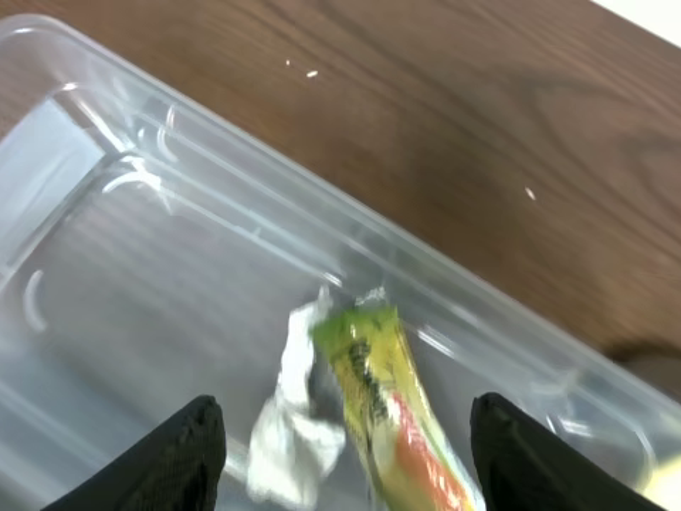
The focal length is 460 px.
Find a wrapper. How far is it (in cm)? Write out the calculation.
Pixel: (414, 467)
Edge pixels: (353, 437), (428, 402)
Apparent span = √((428 − 353)² + (437 − 402)²) = 83 px
Actual span ≈ 4.0 cm
Depth = focal length × actual span ÷ apparent span = 460 × 4.0 ÷ 83 = 22.2 cm
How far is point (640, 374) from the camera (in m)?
0.265
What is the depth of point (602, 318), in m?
0.275
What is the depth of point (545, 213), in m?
0.289
